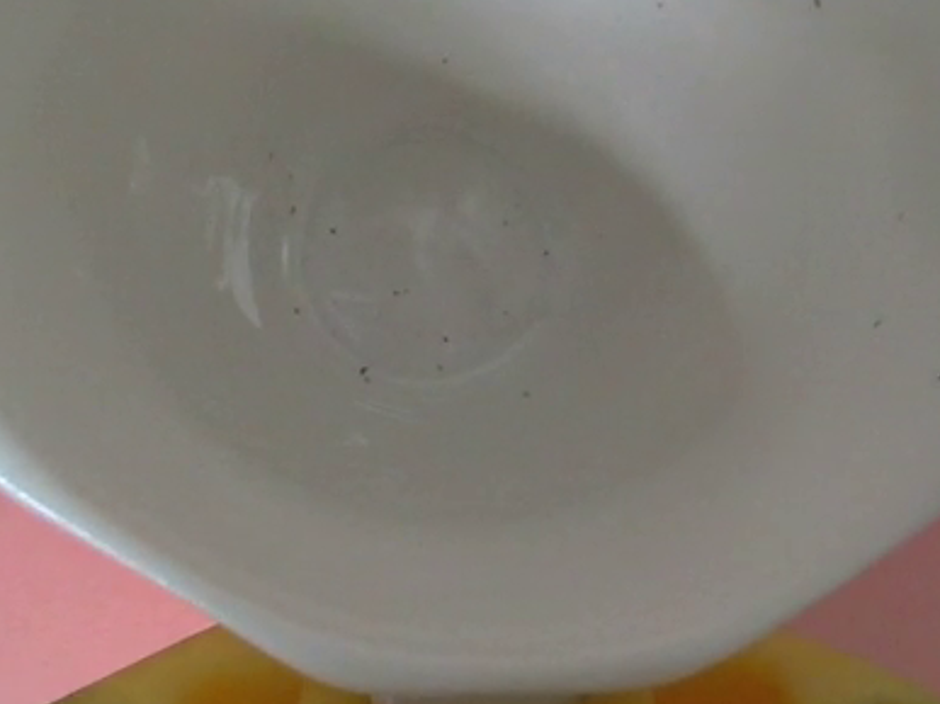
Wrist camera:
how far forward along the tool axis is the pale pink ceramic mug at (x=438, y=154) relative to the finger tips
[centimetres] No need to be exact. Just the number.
5
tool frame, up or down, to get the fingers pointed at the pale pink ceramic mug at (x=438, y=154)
up
